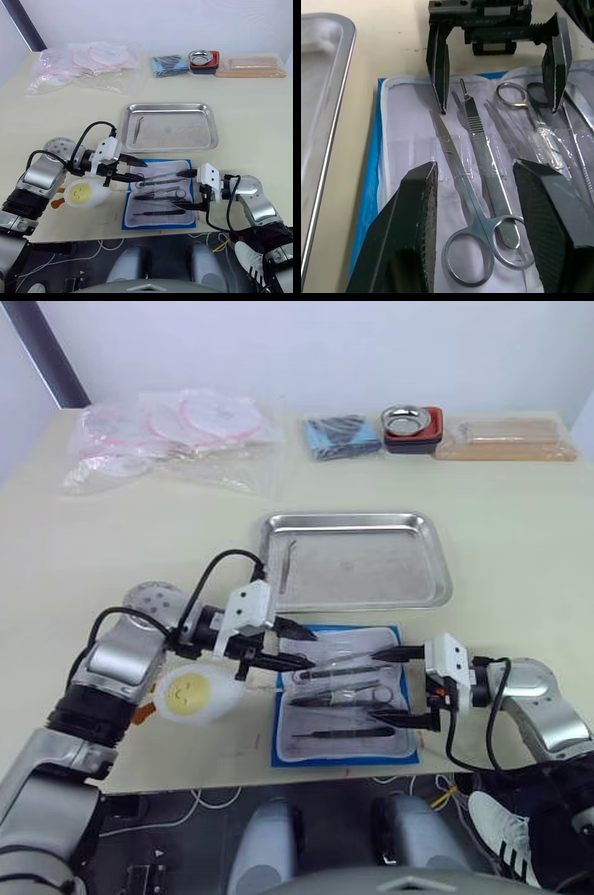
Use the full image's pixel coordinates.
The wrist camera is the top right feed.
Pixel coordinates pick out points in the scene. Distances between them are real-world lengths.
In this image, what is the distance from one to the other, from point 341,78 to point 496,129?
0.120 metres

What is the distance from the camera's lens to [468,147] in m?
0.163

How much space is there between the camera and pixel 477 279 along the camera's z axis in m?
0.119

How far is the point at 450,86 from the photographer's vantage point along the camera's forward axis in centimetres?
19.8

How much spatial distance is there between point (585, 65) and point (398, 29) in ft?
0.572

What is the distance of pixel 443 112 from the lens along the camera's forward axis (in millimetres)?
179

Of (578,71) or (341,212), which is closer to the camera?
(341,212)

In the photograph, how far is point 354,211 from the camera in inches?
5.70

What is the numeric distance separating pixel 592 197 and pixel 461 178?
0.072 metres

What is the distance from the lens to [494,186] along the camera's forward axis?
0.146 meters

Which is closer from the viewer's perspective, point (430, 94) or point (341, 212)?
point (341, 212)

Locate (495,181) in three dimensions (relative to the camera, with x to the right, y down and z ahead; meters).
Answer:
(0.028, 0.020, 0.148)

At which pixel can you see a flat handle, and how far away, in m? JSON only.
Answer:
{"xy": [483, 161], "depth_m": 0.156}

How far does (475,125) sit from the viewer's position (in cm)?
17.3

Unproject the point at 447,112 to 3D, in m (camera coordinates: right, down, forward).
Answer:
(0.000, -0.024, 0.182)

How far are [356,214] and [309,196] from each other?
0.098ft

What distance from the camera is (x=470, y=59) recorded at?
22.4 cm
